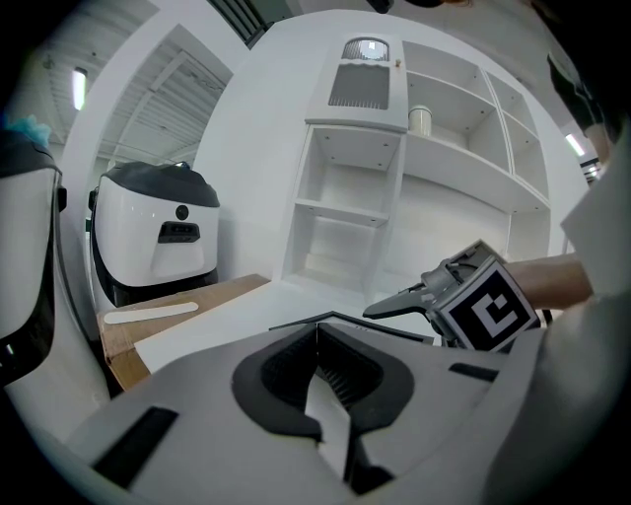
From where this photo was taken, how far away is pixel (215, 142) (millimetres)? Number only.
839
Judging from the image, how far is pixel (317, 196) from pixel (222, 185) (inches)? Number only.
26.9
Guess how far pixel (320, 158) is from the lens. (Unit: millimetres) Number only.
489
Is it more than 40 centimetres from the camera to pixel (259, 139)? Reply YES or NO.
YES.
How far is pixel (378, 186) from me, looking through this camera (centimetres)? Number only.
56.2
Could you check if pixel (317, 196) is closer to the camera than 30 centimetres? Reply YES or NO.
NO.
